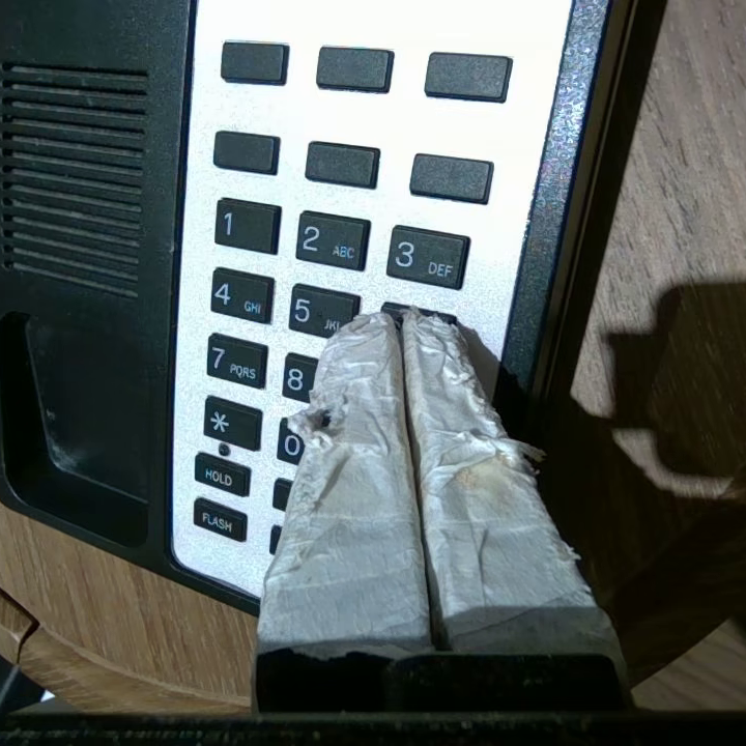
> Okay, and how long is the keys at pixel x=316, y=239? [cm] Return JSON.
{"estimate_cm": 1.5}
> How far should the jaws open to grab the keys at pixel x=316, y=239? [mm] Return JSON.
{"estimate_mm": 10}
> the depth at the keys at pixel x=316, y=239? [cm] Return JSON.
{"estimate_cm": 13.8}
